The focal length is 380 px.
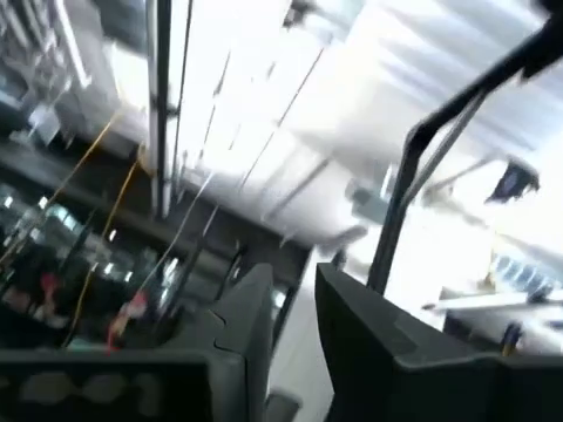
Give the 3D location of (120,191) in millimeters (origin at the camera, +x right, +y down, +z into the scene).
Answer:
(-1960, -235, 4517)

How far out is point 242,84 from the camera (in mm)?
2545

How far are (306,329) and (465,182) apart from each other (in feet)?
5.861

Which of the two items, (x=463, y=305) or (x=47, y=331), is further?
(x=47, y=331)

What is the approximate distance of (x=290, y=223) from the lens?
4.254m

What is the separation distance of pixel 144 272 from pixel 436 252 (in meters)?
3.095

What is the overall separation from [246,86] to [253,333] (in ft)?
8.606

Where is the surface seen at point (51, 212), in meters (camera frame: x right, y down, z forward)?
(-2.697, 0.020, 4.293)

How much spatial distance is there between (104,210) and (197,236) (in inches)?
45.07

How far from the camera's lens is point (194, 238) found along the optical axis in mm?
4476

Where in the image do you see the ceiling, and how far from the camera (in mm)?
(319, 176), 3196 mm

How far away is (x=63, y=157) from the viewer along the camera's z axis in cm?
447.6

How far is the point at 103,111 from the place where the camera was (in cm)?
372.1

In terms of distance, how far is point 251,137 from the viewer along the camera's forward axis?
10.078 feet

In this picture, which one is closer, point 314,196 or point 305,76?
point 305,76

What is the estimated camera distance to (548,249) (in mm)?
2860

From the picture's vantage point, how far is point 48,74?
3.391 meters

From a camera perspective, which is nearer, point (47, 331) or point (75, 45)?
point (75, 45)
